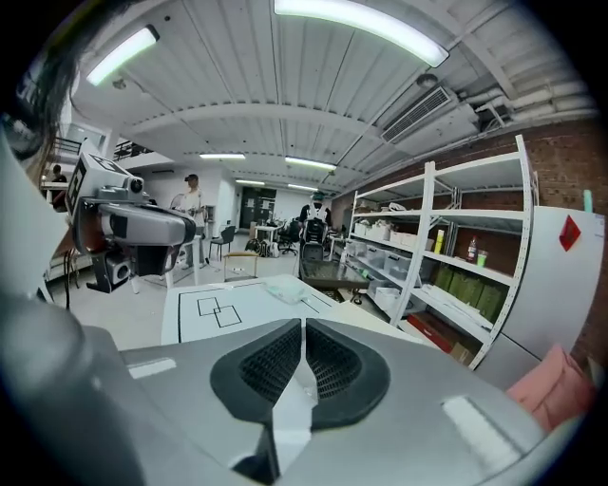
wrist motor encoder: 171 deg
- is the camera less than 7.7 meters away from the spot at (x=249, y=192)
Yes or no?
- Yes.
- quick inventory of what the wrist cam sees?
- A gripper in front, a white table, a robot arm on the left, white shelving with bins, chairs, a person in a cap and ceiling lights.
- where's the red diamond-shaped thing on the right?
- on the white cabinet or fridge-like unit
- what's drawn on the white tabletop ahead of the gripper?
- It has overlapping square outlines drawn in dark lines.
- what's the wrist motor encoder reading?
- The wrist motor encoder reads 171 deg.
